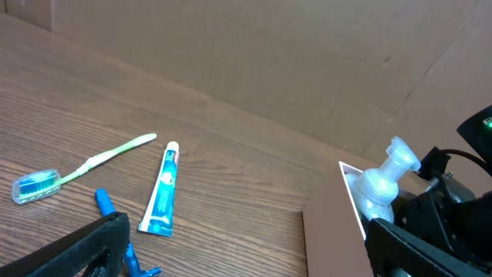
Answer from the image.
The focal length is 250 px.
<question>Want the toothpaste tube located at (156, 224) closer to the image centre? Push it from which side, right or left?</question>
<answer>left</answer>
<question>If this photo were mirrored horizontally, which would appear on the right, the toothbrush located at (36, 185) or the toothpaste tube located at (156, 224)?</question>
<answer>the toothbrush</answer>
<question>Which direction in the camera image, right or left, would you advise sending the gripper so it ends up nearer the toothbrush located at (36, 185)?</question>
<answer>left</answer>
<question>Which half of the photo could you skip when looking for the blue razor located at (103, 200), right or left?</question>
<answer>right</answer>
